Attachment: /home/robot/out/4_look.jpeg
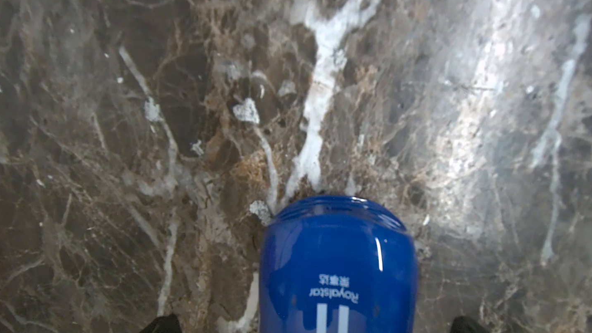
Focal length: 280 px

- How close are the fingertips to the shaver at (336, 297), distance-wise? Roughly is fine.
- Close to 17 mm.
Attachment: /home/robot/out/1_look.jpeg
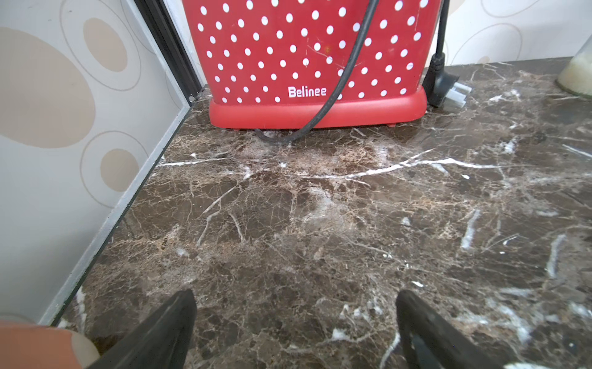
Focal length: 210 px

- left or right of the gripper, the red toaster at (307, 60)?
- That's right.
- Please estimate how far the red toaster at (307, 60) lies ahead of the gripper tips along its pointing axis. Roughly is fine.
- About 181 mm along the axis.
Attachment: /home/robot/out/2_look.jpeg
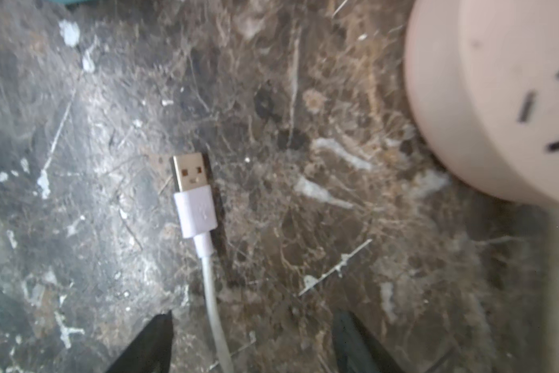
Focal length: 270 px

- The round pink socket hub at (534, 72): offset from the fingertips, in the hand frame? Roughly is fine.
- 75 mm right, 79 mm up and 14 mm forward in the hand's frame.
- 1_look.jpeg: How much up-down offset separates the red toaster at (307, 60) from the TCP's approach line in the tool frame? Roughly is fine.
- That's 97 mm up, gripper frame.
